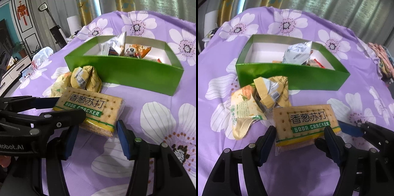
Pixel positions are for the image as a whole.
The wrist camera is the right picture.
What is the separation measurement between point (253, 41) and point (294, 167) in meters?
0.362

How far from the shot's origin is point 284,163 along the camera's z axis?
0.375 ft

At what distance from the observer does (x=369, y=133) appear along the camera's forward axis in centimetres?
10.8

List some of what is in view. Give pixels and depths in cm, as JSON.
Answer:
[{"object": "silver packet", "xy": [298, 53], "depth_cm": 15.8}, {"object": "green box", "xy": [292, 78], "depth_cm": 18.6}, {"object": "soda cracker pack", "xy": [307, 122], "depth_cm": 12.2}]

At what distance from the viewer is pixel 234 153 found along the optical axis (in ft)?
0.205

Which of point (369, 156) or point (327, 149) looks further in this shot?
point (327, 149)

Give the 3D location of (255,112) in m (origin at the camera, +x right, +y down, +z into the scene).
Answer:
(-0.057, 0.019, 0.121)

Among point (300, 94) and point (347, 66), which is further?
point (347, 66)

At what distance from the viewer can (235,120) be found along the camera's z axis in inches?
4.47

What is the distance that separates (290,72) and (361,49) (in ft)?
1.983

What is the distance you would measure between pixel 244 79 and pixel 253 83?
0.080ft

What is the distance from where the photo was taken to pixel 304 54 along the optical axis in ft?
0.506

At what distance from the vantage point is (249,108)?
0.123 metres

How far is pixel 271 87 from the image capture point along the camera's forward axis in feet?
0.472

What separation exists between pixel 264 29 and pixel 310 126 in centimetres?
55.6

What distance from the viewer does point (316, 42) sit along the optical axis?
46.0cm

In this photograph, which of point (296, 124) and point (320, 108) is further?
point (320, 108)

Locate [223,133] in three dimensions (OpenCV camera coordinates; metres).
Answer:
(-0.124, 0.058, 0.112)
